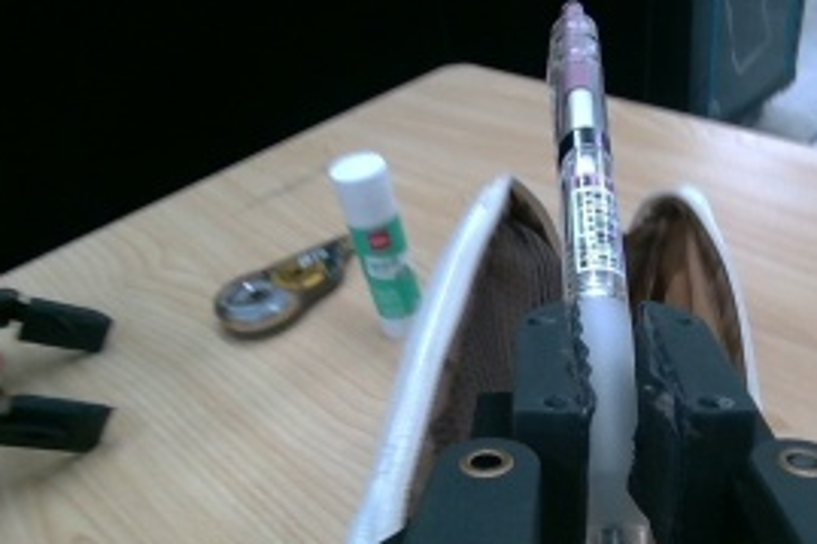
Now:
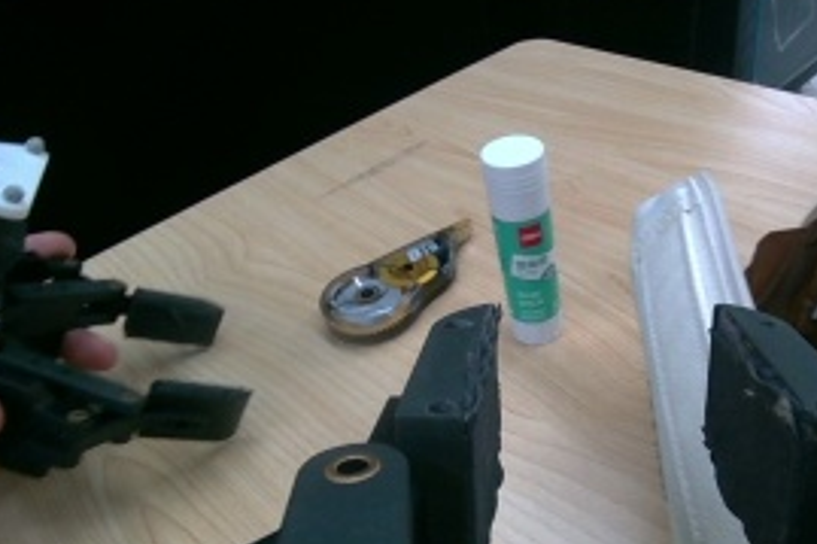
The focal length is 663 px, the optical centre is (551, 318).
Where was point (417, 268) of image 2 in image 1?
[305, 273]
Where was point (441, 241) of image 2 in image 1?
[332, 249]
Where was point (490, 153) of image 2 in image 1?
[340, 169]
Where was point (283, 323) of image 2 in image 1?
[185, 323]
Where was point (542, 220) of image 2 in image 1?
[390, 226]
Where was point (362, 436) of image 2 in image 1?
[237, 418]
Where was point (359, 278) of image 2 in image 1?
[250, 281]
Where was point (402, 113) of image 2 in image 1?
[325, 135]
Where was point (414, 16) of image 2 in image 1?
[377, 42]
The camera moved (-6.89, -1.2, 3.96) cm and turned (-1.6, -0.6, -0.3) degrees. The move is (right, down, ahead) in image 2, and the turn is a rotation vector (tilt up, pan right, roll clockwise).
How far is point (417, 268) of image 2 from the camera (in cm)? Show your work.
In image 1: (305, 273)
Lens distortion: small
With the camera's turn undone = (305, 273) rotated by (1.6, 0.6, 0.3) degrees = (313, 253)
Disparity in x = 313 - 417 = -104 px
Pixels from centre = 313 - 551 = -238 px
Depth = (focal length * move right - pixels from centre * move ahead) / disparity = (663 * (-6.89) - (-238) * 3.96) / (-104) = (-4568.07 - (-942.48)) / (-104) = -3625.59 / (-104) = 34.9 cm
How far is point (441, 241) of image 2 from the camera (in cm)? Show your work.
In image 1: (332, 249)
Lens distortion: small
With the camera's turn undone = (332, 249) rotated by (1.6, 0.6, 0.3) degrees = (339, 229)
Disparity in x = 339 - 441 = -102 px
Pixels from centre = 339 - 551 = -212 px
Depth = (focal length * move right - pixels from centre * move ahead) / disparity = (663 * (-6.89) - (-212) * 3.96) / (-102) = (-4568.07 - (-839.52)) / (-102) = -3728.55 / (-102) = 36.6 cm
